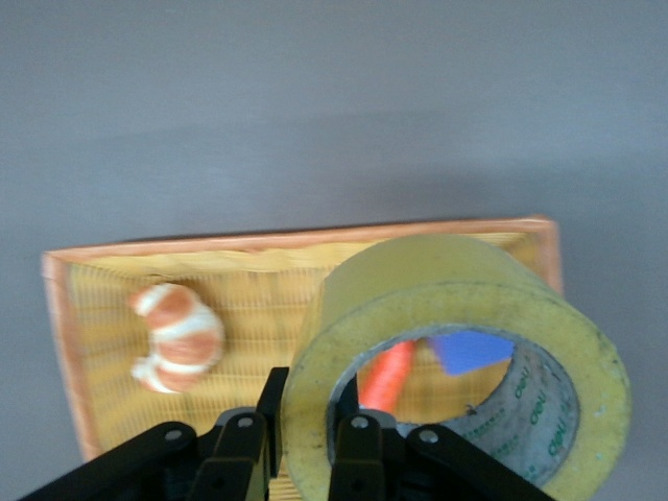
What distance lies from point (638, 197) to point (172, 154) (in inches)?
16.63

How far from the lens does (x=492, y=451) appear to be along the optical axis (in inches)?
5.90

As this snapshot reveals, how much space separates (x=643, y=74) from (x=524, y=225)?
0.621ft

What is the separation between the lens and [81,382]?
33.3cm

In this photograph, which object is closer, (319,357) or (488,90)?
(319,357)

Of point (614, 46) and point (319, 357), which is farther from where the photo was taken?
point (614, 46)

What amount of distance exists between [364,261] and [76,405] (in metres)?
0.321

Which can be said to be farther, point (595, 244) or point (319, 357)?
point (595, 244)

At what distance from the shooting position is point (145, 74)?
0.348 metres

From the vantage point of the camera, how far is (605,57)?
34.7cm

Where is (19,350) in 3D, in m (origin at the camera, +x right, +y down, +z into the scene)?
(-0.307, 0.092, 0.387)

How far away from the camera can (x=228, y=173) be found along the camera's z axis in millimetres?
361

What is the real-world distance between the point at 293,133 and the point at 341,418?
28.1 cm

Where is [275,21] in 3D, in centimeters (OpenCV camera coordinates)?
(-5.3, -19.9, 34.1)

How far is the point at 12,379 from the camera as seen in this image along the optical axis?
0.392 metres

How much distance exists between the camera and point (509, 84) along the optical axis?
350mm

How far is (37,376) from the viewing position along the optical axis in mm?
391

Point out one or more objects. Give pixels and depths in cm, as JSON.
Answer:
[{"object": "croissant", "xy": [177, 336], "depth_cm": 33.0}]
